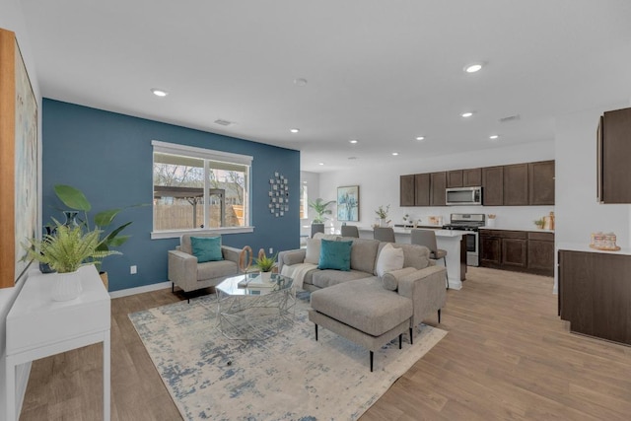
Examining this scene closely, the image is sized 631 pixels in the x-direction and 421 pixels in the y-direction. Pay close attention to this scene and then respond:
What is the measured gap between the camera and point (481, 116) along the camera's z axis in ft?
13.5

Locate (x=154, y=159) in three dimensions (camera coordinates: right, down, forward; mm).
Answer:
(-2534, -806, 4406)

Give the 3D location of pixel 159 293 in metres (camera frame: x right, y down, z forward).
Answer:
(-2.31, 1.23, 4.15)

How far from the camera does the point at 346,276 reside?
3.32m

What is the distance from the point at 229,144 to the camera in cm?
521

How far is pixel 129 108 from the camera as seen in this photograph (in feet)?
12.6

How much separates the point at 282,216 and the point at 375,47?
4.20 m

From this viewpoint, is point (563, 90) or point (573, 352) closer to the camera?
point (573, 352)

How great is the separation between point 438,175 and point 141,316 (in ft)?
21.7

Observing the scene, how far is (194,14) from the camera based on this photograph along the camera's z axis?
6.50ft

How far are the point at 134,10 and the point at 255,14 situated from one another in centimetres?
84

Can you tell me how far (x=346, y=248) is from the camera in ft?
12.1

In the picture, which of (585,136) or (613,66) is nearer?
(613,66)

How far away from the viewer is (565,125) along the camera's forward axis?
157 inches

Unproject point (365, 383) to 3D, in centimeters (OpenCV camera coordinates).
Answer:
(36, 126, 204)

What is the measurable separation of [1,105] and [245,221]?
13.8 feet

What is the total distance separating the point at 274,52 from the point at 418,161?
601 centimetres

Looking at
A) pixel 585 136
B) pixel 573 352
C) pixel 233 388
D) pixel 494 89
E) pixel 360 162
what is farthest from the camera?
pixel 360 162

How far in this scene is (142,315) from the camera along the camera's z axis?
3322 mm

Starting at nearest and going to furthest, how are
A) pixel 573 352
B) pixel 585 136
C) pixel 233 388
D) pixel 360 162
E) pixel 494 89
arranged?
pixel 233 388 < pixel 573 352 < pixel 494 89 < pixel 585 136 < pixel 360 162

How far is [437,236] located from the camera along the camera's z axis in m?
4.54

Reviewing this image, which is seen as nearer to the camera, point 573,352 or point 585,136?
point 573,352

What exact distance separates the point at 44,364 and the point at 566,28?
495cm
